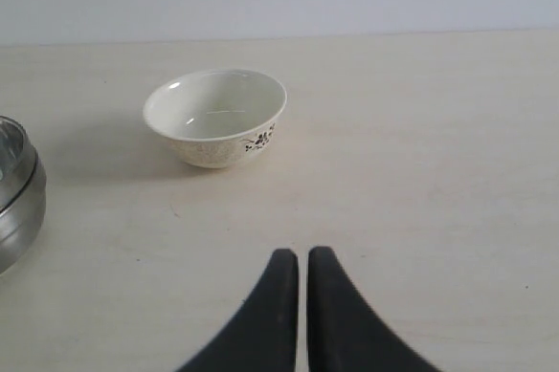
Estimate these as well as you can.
Is the steel bowl at x=17, y=153 to the gripper's left or to its right? Answer in a sentence.
Relative to my fingers, the steel bowl at x=17, y=153 is on my left.
Teleop check — nudging the hand 70 centimeters forward, would it still be short of the white bowl at x=215, y=117? Return a boolean.
False
What's the horizontal offset of the white bowl at x=215, y=117 from the tool tip in this view? Report lengths in cm. Round it. Answer in a sentence.
The left/right displacement of the white bowl at x=215, y=117 relative to the tool tip is 8 centimeters to the left.
